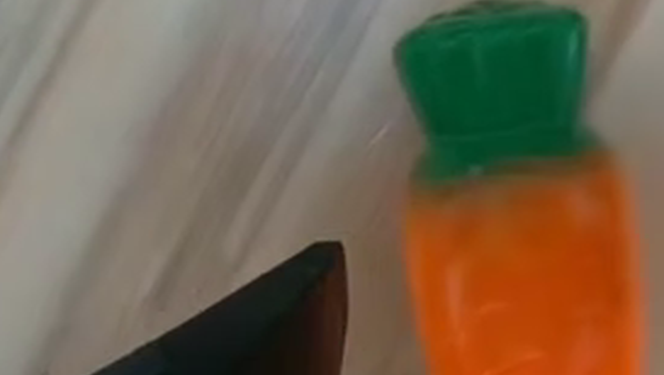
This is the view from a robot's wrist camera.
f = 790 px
[request] how far away is the orange toy carrot @ column 514, row 308 from the camera in this shot
[reply] About 126 mm.
[request] Taking depth into account, what's the distance between point column 166, row 93 and the orange toy carrot @ column 514, row 308?
[reply] Approximately 84 mm.
[request] Guess how far point column 66, row 261 is from the lens.
[reply] About 176 mm from the camera.
[request] checking depth order, point column 443, row 283 or point column 166, row 93 nearer the camera?
[reply] Point column 443, row 283 sits closer.
[request] How long would a straight line from point column 494, row 183 to point column 276, row 339 be?
[reply] Approximately 56 mm.
[request] What is the depth value of point column 475, row 81?
[reply] The depth is 126 mm.
[request] Determine whether point column 276, row 339 or point column 494, row 183 is closer to the camera.
[reply] Going with point column 276, row 339.
[request] What distance separates point column 563, row 79 from the camera?
[reply] 122 mm, roughly.
